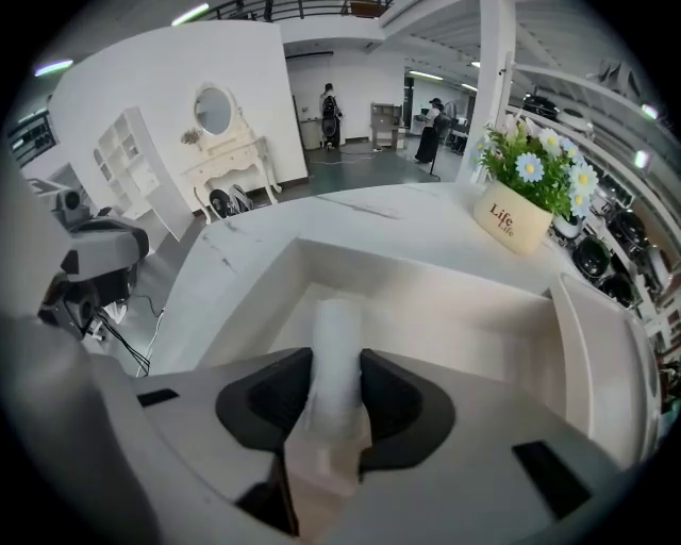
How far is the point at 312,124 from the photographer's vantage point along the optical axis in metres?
2.985

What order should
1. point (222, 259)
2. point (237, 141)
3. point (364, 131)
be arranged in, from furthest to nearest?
point (364, 131) → point (237, 141) → point (222, 259)

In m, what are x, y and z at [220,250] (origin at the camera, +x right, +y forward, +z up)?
(-0.193, 0.228, 0.032)

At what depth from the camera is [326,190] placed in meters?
1.788

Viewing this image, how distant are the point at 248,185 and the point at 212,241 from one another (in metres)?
2.308

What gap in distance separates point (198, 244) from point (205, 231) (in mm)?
38

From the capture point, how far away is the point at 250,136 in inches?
52.00

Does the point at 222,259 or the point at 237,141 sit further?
the point at 237,141

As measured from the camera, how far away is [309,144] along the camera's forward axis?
10.740ft

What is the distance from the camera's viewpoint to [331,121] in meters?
2.836

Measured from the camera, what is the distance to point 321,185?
188.1cm

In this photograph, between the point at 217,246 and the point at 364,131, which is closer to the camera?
the point at 217,246

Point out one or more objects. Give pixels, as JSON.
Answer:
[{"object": "open box", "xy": [425, 274]}]

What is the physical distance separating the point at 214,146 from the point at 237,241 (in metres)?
2.203

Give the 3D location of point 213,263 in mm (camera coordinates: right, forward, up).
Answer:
(-195, 213, 11)

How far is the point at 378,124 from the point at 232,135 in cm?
363.3

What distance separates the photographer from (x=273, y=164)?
6.101ft

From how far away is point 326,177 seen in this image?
6.645 feet
